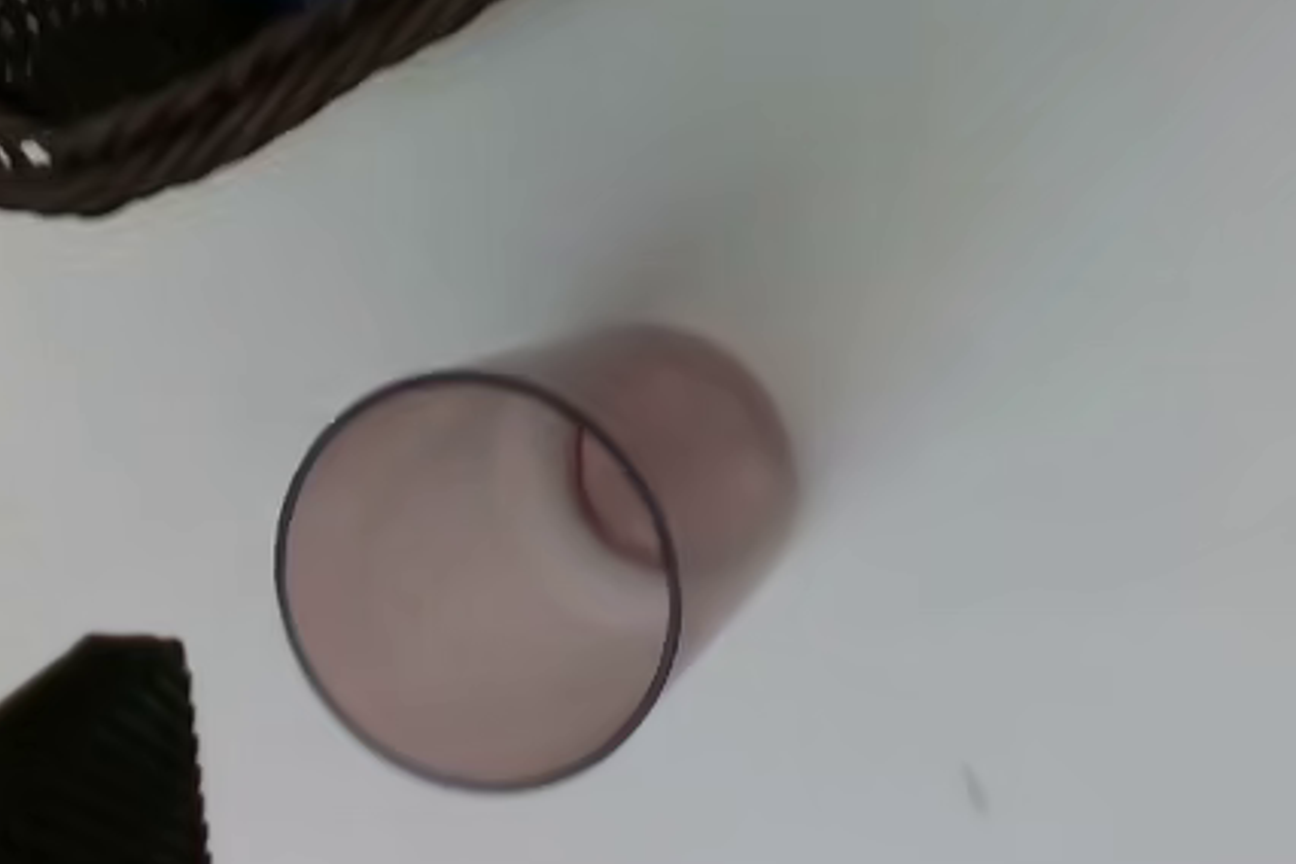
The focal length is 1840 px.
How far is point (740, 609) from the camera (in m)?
0.39
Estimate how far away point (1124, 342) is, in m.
0.36
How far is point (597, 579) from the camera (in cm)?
39.1
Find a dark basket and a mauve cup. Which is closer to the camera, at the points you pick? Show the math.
Dark basket: at (50, 44), depth ≈ 33.6 cm
Mauve cup: at (524, 533), depth ≈ 38.3 cm
Depths: 33.6 < 38.3
Answer: dark basket
